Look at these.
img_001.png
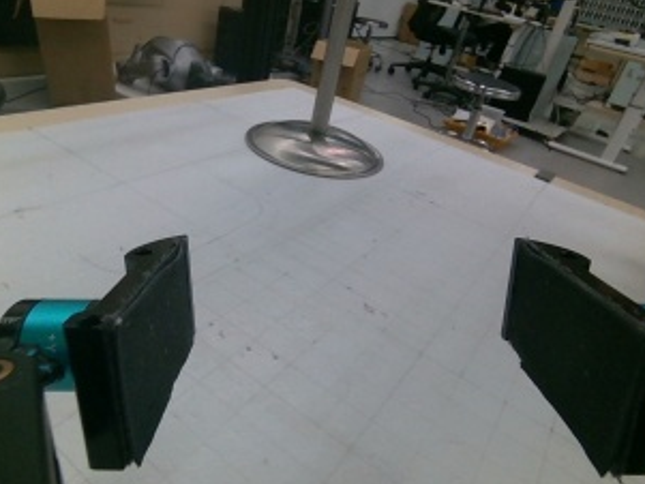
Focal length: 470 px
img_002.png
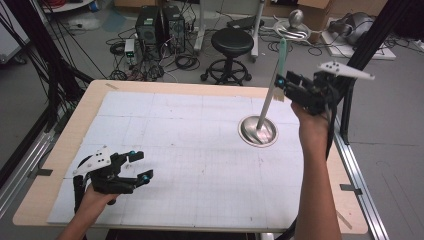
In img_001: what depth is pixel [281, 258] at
about 12.3 inches
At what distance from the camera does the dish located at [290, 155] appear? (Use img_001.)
about 18.0 inches
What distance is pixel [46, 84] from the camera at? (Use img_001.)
about 86.2 inches
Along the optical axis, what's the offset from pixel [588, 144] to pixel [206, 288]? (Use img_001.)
about -119.5 inches
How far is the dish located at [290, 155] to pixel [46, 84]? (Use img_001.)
about 89.5 inches
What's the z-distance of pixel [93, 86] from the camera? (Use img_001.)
about 83.0 inches
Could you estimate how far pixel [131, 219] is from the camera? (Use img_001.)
about 12.4 inches
